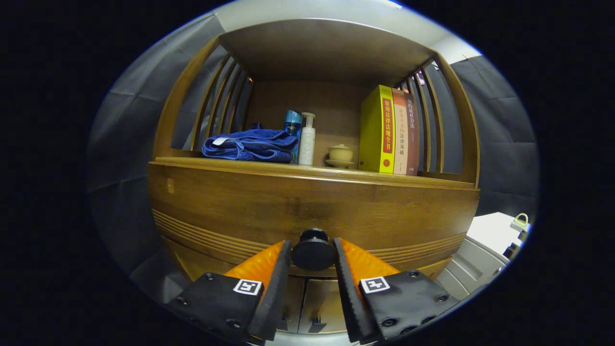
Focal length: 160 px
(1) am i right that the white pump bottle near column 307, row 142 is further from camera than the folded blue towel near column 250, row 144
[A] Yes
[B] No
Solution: A
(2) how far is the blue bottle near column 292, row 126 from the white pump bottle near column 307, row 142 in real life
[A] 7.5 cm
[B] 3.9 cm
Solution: A
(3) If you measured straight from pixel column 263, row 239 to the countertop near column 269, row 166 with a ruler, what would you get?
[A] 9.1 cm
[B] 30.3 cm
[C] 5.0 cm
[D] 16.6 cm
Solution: A
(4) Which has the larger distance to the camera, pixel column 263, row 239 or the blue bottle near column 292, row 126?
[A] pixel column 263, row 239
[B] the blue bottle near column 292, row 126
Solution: B
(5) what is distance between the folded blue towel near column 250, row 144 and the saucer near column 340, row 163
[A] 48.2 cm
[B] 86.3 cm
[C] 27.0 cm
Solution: C
